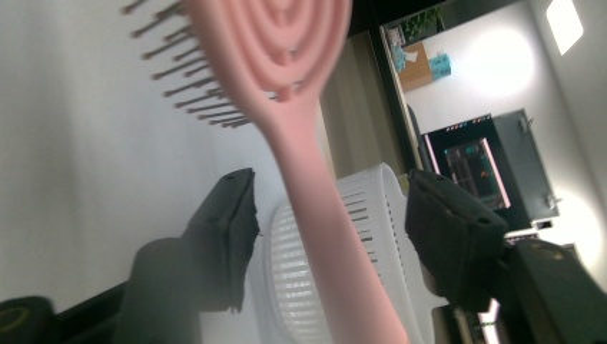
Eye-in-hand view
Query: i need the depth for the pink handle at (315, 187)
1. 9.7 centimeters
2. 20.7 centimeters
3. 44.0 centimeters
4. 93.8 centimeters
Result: 1
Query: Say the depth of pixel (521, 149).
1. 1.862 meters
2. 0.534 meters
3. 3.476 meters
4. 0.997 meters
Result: 3
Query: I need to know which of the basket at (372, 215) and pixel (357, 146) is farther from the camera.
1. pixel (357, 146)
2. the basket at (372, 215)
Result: 1
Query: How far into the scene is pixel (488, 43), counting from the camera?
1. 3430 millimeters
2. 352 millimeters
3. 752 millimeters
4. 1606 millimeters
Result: 1
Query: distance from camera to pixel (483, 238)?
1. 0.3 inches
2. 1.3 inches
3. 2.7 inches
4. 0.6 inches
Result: 3
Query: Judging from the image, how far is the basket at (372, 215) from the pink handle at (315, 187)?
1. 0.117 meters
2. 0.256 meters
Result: 1
